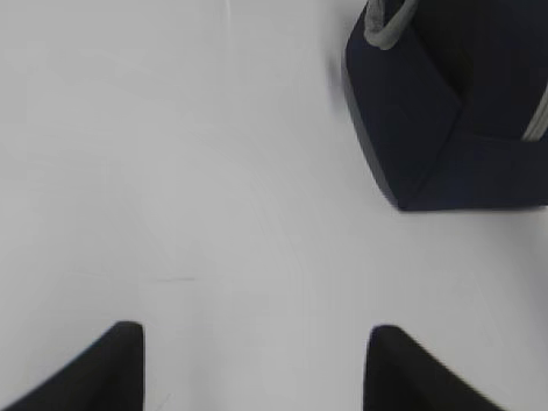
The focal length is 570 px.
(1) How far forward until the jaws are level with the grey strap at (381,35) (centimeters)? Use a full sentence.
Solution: The axial distance from the jaws to the grey strap at (381,35) is 40.9 cm.
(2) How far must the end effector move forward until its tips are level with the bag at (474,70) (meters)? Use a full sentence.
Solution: In the pointing direction, the distance still to close between the jaws and the bag at (474,70) is 0.311 m.
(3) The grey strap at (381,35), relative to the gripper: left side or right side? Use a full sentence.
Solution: With the gripper as reference, the grey strap at (381,35) sits to the right.
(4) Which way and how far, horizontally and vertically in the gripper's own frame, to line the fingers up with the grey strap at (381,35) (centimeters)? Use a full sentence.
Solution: The in-plane displacement from the gripper axis to the grey strap at (381,35) amounts to 10.5 cm right and 5.5 cm up.
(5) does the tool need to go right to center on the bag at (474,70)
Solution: yep
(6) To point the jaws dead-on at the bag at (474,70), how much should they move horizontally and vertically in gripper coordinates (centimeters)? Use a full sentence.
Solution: In the gripper's own frame, pointing the fingers straight at the bag at (474,70) calls for a shift of 15.0 cm right and 3.6 cm up.
